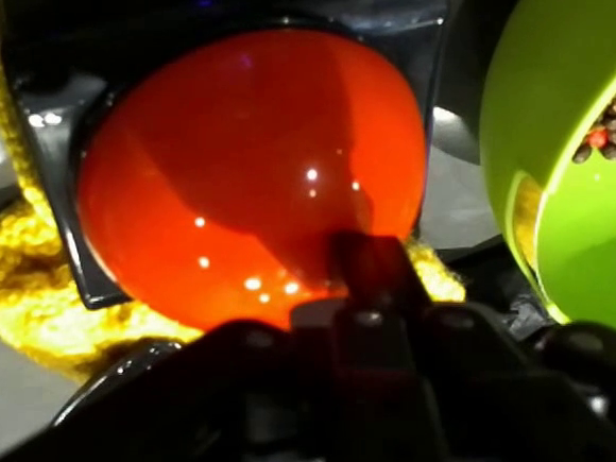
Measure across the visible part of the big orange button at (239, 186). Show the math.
Physical span ≈ 8.5 cm
Edges: (104, 265), (409, 88)
Apparent span = √((409 − 104)² + (265 − 88)²) = 353 px
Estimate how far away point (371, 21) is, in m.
0.18
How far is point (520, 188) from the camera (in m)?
0.24
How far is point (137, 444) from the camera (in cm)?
9.7
